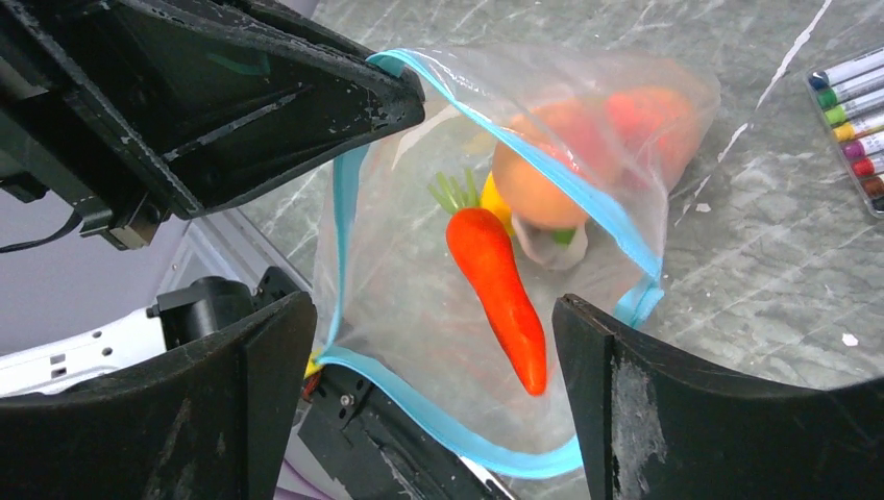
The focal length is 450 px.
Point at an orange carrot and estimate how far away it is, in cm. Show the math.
Position in the image: (480, 244)
Opposite edges: (475, 291), (517, 270)
Span in pixels = sqrt((517 - 475)**2 + (291 - 270)**2) = 47 px
Actual span ~ 2.9 cm
Distance from the camera = focal length * actual span / span in pixels = 450 * 2.9 / 47 = 27.8 cm
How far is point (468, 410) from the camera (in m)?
0.378
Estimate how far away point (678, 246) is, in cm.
31.6
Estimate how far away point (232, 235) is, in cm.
57.8
